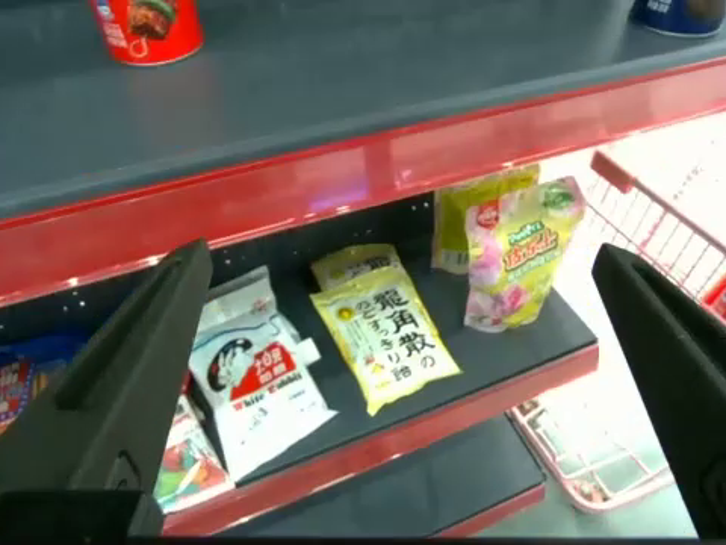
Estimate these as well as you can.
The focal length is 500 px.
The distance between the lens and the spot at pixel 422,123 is 0.288 m.
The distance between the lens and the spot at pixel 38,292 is 0.252 m.
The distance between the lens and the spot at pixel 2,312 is 0.610 m.
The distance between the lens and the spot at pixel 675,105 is 0.350 m.
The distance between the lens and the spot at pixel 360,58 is 0.340 m.
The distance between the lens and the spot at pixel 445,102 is 0.293 m.
